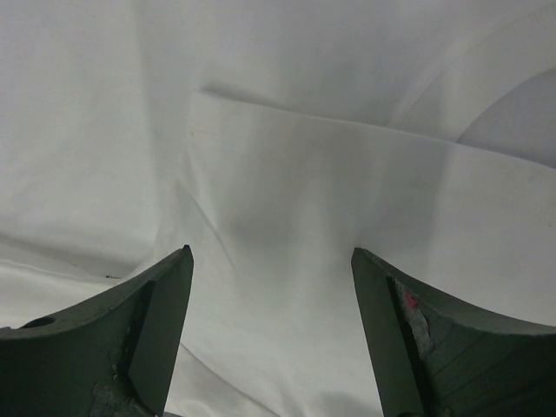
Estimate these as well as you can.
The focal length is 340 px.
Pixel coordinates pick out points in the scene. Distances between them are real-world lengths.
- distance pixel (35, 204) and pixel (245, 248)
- It comes to 126 millimetres.
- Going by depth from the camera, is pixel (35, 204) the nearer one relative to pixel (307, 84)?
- No.
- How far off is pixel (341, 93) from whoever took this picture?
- It's 147 millimetres away.
